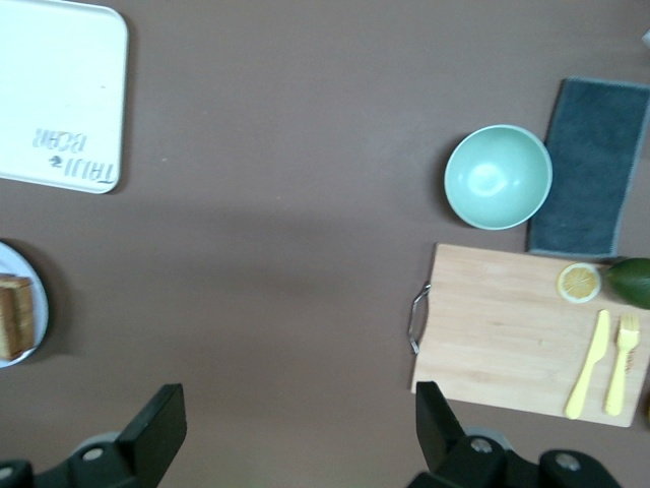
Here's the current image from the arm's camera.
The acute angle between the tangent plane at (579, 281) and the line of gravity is 89 degrees.
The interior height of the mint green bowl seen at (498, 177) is 0.043 metres.
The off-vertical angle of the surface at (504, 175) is 72 degrees.
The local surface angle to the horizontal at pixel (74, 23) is 1 degree.
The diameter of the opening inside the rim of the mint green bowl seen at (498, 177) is 0.123 metres.
